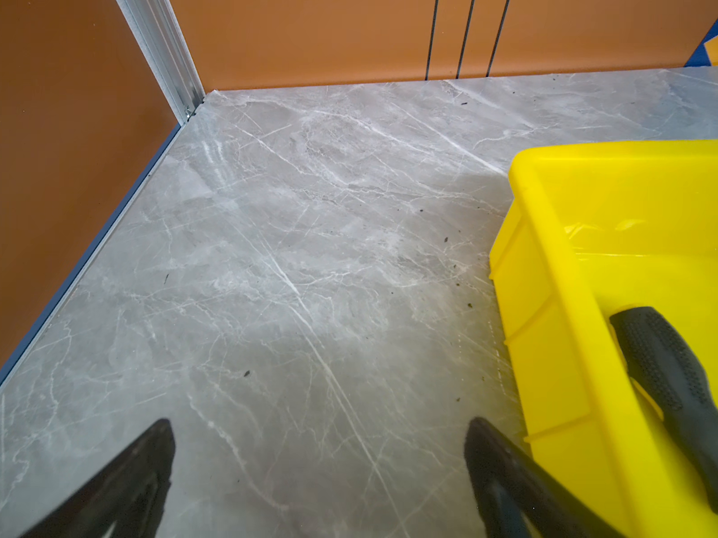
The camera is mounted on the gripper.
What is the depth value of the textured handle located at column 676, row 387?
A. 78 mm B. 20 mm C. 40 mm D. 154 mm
D. 154 mm
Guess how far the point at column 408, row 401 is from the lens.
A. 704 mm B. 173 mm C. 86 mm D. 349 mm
B. 173 mm
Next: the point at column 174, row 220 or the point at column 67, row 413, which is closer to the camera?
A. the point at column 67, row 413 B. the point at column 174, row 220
A. the point at column 67, row 413
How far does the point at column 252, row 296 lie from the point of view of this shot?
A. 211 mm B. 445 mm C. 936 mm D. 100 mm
A. 211 mm
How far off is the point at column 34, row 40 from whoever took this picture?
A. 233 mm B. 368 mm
A. 233 mm
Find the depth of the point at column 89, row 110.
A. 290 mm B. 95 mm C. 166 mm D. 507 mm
A. 290 mm
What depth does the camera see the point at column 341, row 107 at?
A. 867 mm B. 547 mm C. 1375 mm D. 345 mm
D. 345 mm
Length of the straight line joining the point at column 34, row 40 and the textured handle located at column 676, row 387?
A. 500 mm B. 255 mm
A. 500 mm
